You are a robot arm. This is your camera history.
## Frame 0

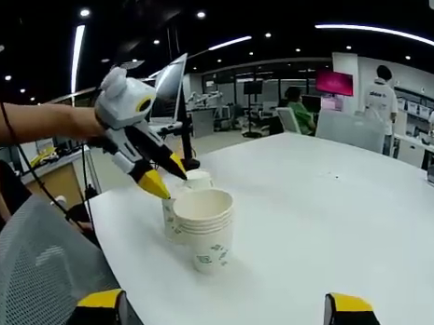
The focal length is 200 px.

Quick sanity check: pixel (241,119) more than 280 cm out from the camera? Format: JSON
{"answer": true}
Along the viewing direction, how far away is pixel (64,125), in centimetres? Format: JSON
{"answer_cm": 24.7}
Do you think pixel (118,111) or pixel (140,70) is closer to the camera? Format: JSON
{"answer": "pixel (118,111)"}
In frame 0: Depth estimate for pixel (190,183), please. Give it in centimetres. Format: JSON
{"answer_cm": 36.1}
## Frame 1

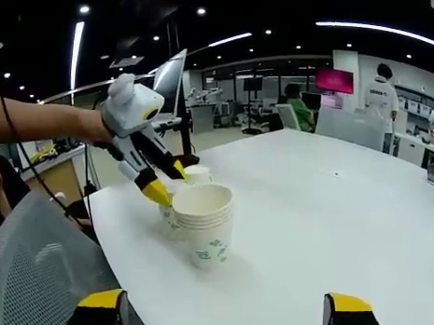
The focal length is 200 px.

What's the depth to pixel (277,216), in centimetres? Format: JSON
{"answer_cm": 35.2}
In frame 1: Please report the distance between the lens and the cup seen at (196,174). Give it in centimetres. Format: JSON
{"answer_cm": 35.9}
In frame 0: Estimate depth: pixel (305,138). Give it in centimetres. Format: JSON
{"answer_cm": 109.9}
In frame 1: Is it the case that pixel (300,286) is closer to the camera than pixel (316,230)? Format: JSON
{"answer": true}
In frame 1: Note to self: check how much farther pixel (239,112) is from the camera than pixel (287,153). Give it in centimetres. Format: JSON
{"answer_cm": 448.7}
